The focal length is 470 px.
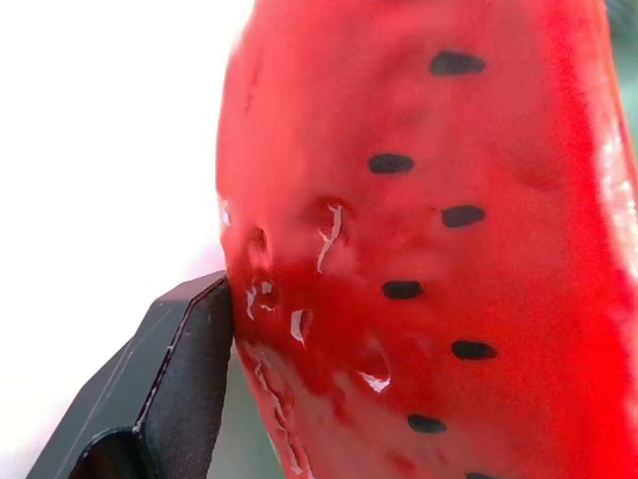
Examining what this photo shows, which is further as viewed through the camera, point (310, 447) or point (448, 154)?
point (310, 447)

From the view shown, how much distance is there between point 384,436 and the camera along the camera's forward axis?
66 millimetres

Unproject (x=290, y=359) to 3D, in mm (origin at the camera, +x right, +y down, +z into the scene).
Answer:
(-5, 20, 78)

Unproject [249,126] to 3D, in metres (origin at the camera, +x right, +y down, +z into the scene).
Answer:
(-0.012, -0.019, 0.079)

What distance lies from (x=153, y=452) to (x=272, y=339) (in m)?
0.03

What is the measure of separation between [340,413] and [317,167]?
3.8 cm

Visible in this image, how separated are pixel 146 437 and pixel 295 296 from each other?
29 millimetres

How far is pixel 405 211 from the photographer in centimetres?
5.9

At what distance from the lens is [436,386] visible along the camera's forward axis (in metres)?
0.06

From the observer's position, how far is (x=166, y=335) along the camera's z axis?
0.07 m

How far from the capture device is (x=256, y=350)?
0.09m

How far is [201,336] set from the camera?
0.08 meters

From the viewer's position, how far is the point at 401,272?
60mm

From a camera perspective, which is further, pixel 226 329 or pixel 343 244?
pixel 226 329

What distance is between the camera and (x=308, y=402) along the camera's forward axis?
7.7 cm

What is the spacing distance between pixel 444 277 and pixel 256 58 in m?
0.05

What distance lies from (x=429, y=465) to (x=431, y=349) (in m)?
0.02

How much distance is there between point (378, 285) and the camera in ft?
0.21

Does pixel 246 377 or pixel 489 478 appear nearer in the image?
pixel 489 478

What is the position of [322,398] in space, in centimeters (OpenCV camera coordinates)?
(0.1, 2.6, 7.4)
